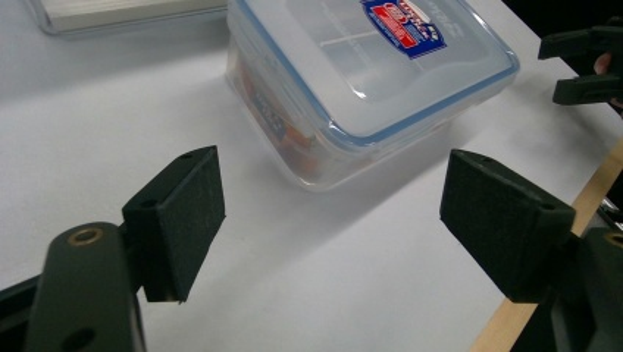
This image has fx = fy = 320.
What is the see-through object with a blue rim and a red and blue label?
A plastic food container
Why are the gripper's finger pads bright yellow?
They aren't yellow; they're black.
camera to the container at pixel (368, 74) distance pls
A rough figure will do.
Close to 170 mm.
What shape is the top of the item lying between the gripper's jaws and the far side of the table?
It is a rectangle with rounded corners.
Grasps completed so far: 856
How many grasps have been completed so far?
856 grasps
